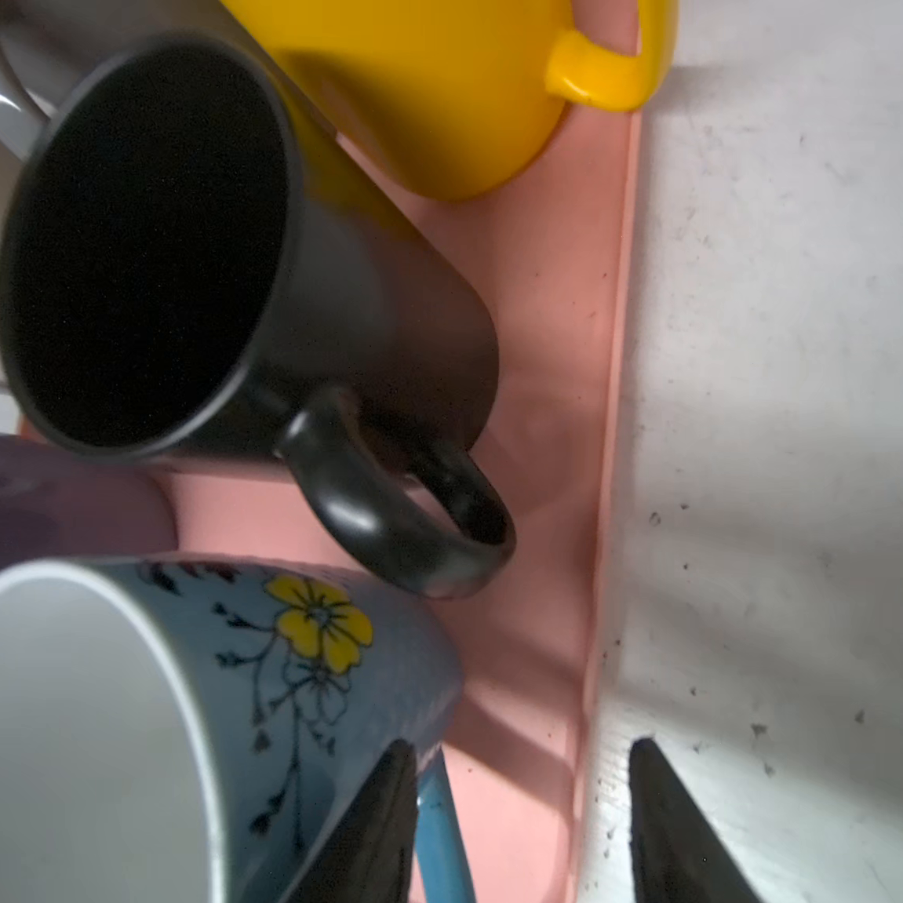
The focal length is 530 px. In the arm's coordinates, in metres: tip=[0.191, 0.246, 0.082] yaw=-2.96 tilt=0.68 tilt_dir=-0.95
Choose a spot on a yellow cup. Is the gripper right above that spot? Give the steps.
Yellow cup: pixel (447, 83)
Where the gripper would land: (591, 674)
Gap right in the image ≈ -0.022 m
Gap up in the image ≈ 0.145 m
Image right, in the arm's axes = (cos(yaw), sin(yaw)) = (cos(-2.96), sin(-2.96)) = (-0.984, -0.181)
Image up, in the arm's axes = (-sin(yaw), cos(yaw)) = (0.181, -0.984)
Move = gap right · image right + gap up · image up = -0.022 · (-0.984, -0.181) + 0.145 · (0.181, -0.984) = (0.048, -0.139) m
New position = tip + move = (0.191, 0.246) + (0.048, -0.139) = (0.239, 0.107) m
Distance to move = √(0.048² + (-0.139)²) = 0.147 m
Lined up (within 0.02 m)? 0.147 ≥ 0.02, so no
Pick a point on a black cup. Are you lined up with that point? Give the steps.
Black cup: pixel (170, 168)
Where the gripper would land: (591, 674)
Gap right in the image ≈ -0.080 m
Gap up in the image ≈ 0.118 m
Image right, in the arm's axes = (cos(yaw), sin(yaw)) = (cos(-2.96), sin(-2.96)) = (-0.984, -0.181)
Image up, in the arm's axes = (-sin(yaw), cos(yaw)) = (0.181, -0.984)
Move = gap right · image right + gap up · image up = -0.080 · (-0.984, -0.181) + 0.118 · (0.181, -0.984) = (0.100, -0.102) m
New position = tip + move = (0.191, 0.246) + (0.100, -0.102) = (0.291, 0.144) m
Distance to move = √(0.100² + (-0.102)²) = 0.143 m
Lined up (within 0.02 m)? 0.143 ≥ 0.02, so no
